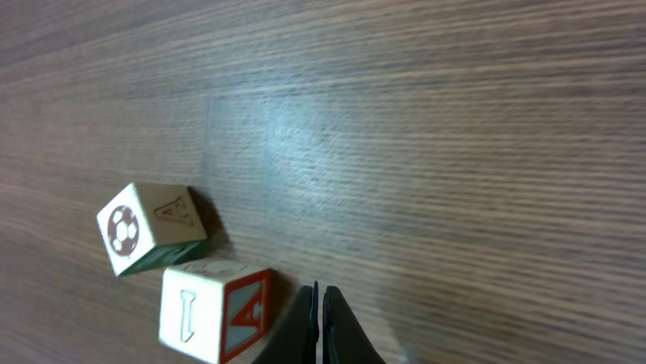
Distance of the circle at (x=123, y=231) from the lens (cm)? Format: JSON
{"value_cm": 13.7}
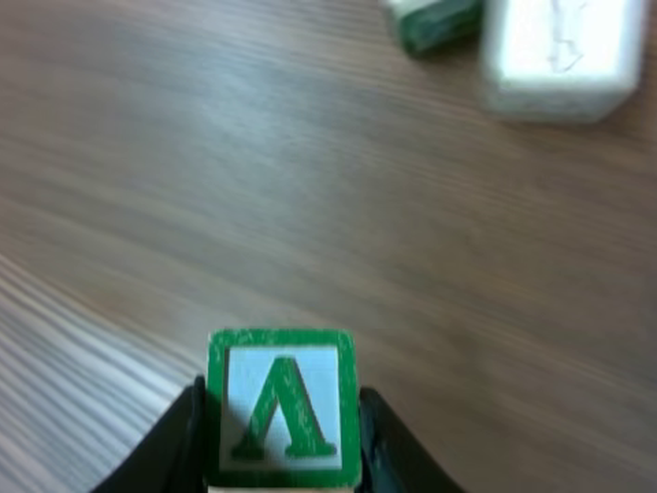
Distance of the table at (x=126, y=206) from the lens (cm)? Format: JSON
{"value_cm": 18.4}
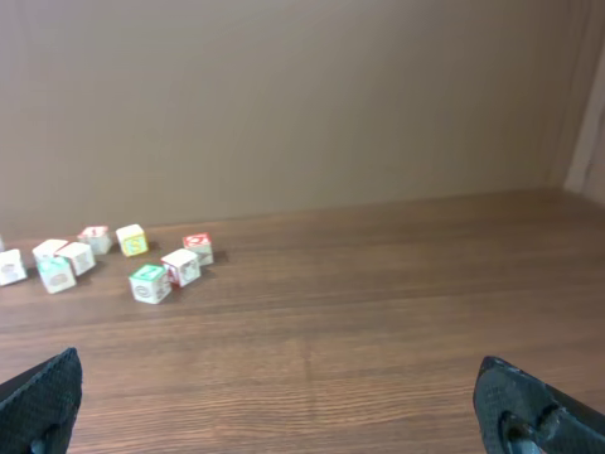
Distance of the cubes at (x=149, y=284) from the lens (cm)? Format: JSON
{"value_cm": 42.1}
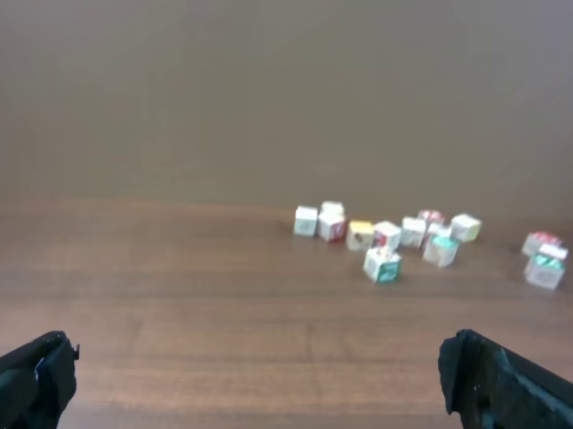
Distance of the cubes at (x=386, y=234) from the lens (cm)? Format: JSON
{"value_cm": 54.0}
